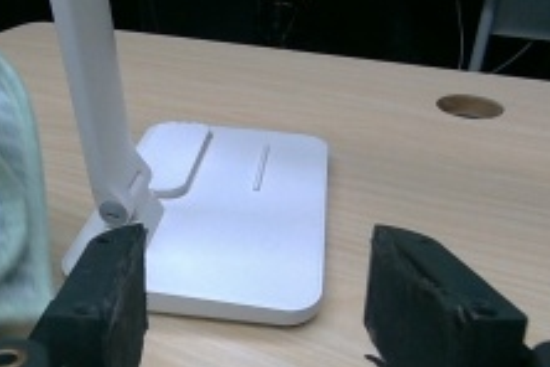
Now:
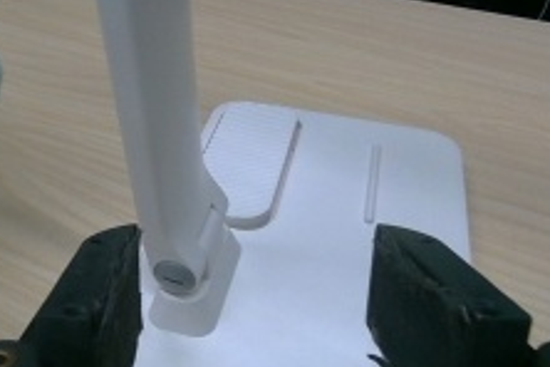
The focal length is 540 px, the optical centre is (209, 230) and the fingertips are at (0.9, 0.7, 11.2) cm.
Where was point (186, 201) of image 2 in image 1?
[117, 158]
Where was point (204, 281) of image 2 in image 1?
[134, 220]
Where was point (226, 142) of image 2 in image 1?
[155, 146]
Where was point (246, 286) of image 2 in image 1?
[168, 231]
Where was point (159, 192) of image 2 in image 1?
[102, 157]
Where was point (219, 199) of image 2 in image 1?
[145, 168]
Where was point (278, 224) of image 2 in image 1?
[192, 195]
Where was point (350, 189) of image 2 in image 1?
[245, 172]
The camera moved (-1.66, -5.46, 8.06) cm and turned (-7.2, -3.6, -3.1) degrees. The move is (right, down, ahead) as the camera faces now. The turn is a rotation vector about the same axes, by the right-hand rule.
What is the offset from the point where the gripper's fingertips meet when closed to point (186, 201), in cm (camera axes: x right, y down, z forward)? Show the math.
In image 1: (117, 158)
Lens distortion: small
Without the rotation = (117, 158) rotated by (7.2, 3.6, 3.1) degrees = (156, 84)
Disparity in y = 84 − 201 = -117 px
Pixels from centre = 84 − 230 = -146 px
Depth = (focal length × move down − pixels from centre × move ahead) ÷ disparity = (540 × (-5.46) − (-146) × 8.06) ÷ (-117) = (-2948.4 − (-1176.76)) ÷ (-117) = -1771.64 ÷ (-117) = 15.1 cm
Right of the camera = (x − centre x) × depth ÷ focal length = (186 − 209) × 15.1 ÷ 540 = -0.6 cm
Down from the camera = (y − centre y) × depth ÷ focal length = (201 − 230) × 15.1 ÷ 540 = -0.8 cm
From the fingertips = (right, down, depth) − fingertips = (-0.6, -0.8, 15.1) − (0.9, 0.7, 11.2) = (-1.5, -1.5, 3.9) cm
Between the fingers? no
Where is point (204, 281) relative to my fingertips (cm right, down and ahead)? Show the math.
In image 1: (134, 220)
Lens distortion: small
Without the rotation = (134, 220) rotated by (7.2, 3.6, 3.1) degrees = (170, 149)
Disparity in y = 149 − 281 = -132 px
Pixels from centre = 149 − 230 = -81 px
Depth = (focal length × move down − pixels from centre × move ahead) ÷ disparity = (540 × (-5.46) − (-81) × 8.06) ÷ (-132) = (-2948.4 − (-652.86)) ÷ (-132) = -2295.54 ÷ (-132) = 17.4 cm
Right of the camera = (x − centre x) × depth ÷ focal length = (204 − 209) × 17.4 ÷ 540 = -0.2 cm
Down from the camera = (y − centre y) × depth ÷ focal length = (281 − 230) × 17.4 ÷ 540 = 1.6 cm
From the fingertips = (right, down, depth) − fingertips = (-0.2, 1.6, 17.4) − (0.9, 0.7, 11.2) = (-1.1, 0.9, 6.2) cm
Between the fingers? no
